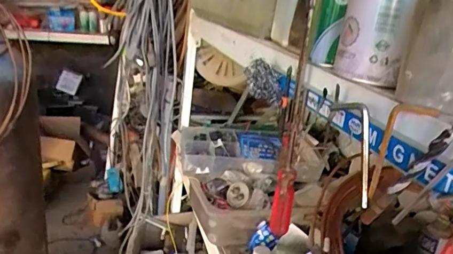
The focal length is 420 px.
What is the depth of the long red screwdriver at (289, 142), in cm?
48.5
